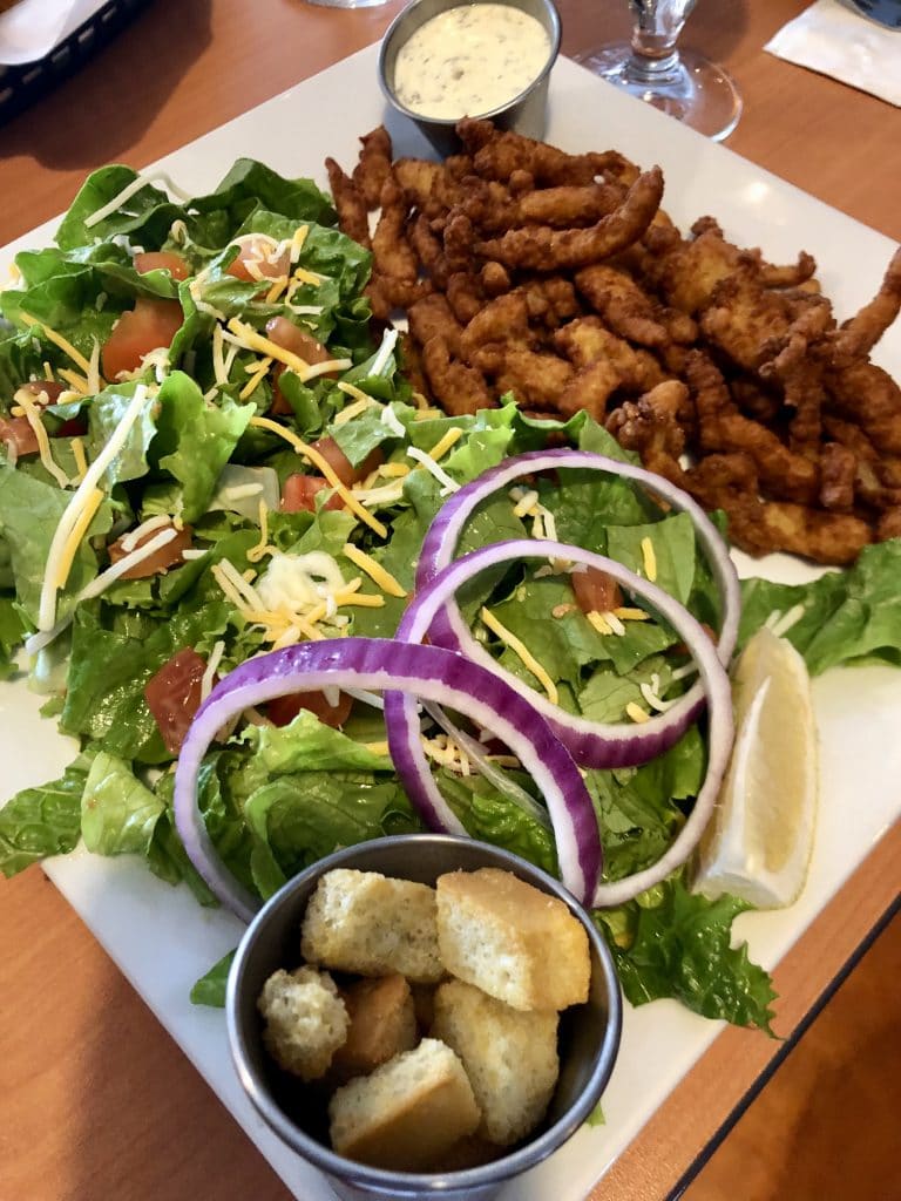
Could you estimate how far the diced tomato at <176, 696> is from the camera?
28.6 cm
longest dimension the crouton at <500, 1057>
2.7 cm
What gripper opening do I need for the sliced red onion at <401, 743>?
7.5 cm
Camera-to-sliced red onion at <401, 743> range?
26.1 cm
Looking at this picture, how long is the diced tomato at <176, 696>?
2.3 cm
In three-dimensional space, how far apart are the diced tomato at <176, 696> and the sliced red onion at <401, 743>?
5.7 cm
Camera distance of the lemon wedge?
25.9 cm
